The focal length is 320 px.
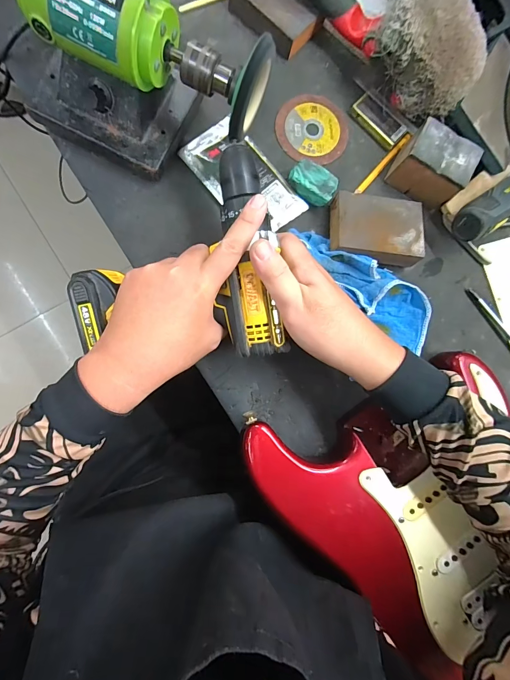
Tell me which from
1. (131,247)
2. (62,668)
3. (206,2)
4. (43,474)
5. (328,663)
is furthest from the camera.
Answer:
(206,2)

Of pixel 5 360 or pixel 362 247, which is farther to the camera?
pixel 5 360

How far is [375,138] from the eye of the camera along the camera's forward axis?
41.1cm

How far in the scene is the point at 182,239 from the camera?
0.365 meters

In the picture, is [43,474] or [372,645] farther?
[43,474]

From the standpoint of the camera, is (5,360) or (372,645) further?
(5,360)

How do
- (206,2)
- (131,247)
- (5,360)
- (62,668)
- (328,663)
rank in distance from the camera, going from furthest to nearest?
(5,360) > (206,2) > (131,247) > (328,663) > (62,668)

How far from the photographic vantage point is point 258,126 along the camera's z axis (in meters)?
0.388

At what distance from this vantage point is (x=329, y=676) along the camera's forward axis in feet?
0.701

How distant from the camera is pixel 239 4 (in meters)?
0.382

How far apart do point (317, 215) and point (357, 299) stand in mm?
115

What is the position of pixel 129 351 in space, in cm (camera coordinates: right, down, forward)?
(-10.5, 0.9, 26.2)

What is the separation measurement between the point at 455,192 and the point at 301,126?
0.641ft

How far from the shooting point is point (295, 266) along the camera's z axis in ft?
0.971

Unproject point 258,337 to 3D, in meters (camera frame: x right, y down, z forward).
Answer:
(0.002, -0.002, 0.304)

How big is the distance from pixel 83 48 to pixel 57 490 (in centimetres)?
39.5

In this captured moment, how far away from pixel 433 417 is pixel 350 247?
18.9 centimetres

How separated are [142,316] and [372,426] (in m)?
0.262

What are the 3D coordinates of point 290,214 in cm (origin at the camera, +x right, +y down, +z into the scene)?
(4.0, -14.7, 38.1)

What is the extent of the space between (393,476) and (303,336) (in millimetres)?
196

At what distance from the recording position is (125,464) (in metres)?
0.436

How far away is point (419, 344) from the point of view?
1.258ft

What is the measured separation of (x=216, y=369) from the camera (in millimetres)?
358
